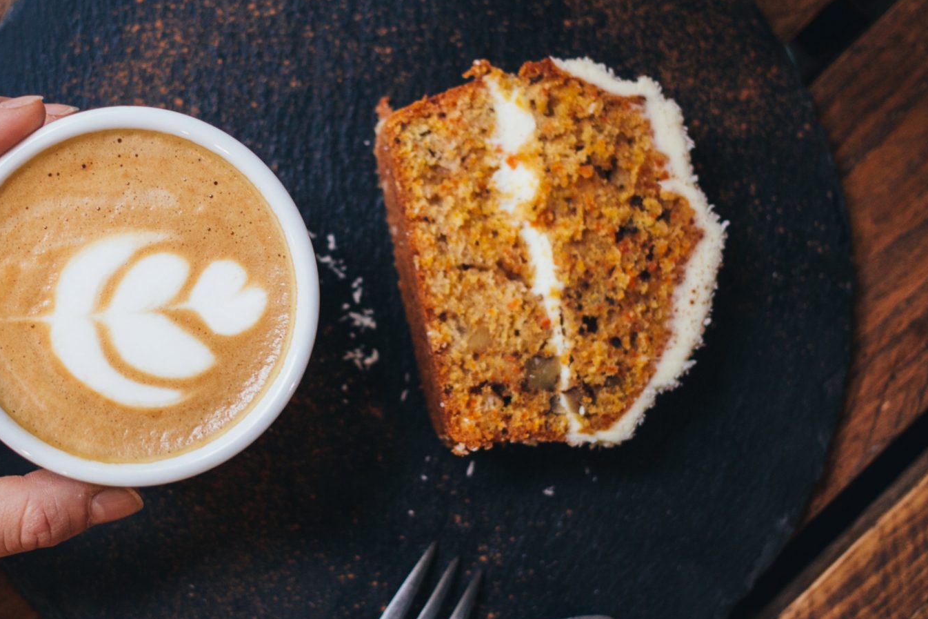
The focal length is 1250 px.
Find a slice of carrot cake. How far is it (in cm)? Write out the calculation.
Location: (549, 250)
Endpoints: (531, 66), (566, 441)
Size in pixels = √((566 - 531)² + (441 - 66)²) = 377 px
Physical size ≈ 10.8 cm
Distance from the camera = focal length · physical size / size in pixels = 1250 · 10.8 / 377 = 35.8 cm
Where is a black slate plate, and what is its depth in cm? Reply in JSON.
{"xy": [356, 439], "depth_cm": 37.2}
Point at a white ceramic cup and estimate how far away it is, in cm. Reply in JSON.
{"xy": [49, 135], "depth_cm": 31.4}
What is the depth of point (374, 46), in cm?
37.2
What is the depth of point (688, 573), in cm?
37.4
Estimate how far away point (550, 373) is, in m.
0.361
